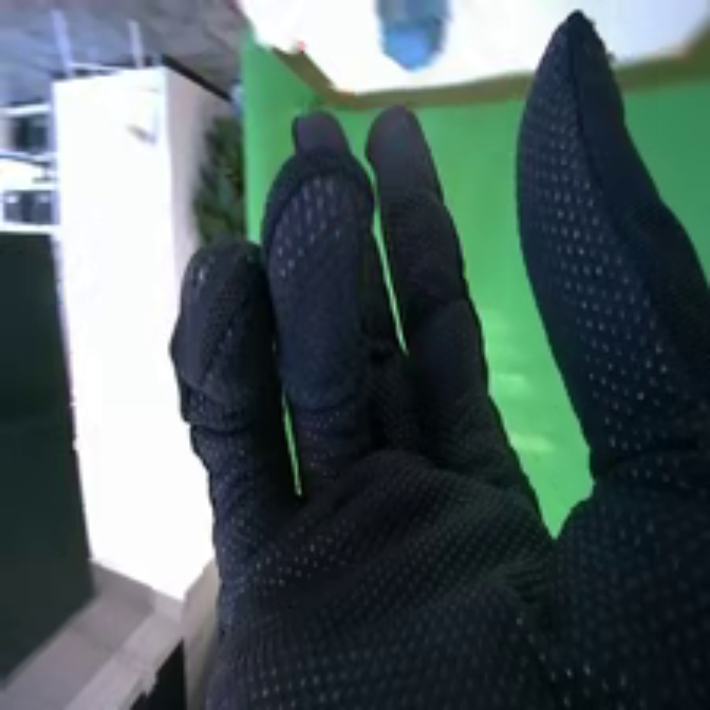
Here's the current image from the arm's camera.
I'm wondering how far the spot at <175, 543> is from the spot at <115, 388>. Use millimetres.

900 millimetres

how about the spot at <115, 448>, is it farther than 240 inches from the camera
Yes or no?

no

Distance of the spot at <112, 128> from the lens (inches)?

109.2 inches

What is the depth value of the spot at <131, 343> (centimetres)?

293.6 centimetres

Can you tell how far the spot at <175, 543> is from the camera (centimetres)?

302.3 centimetres

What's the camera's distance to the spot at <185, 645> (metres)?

3.136 metres

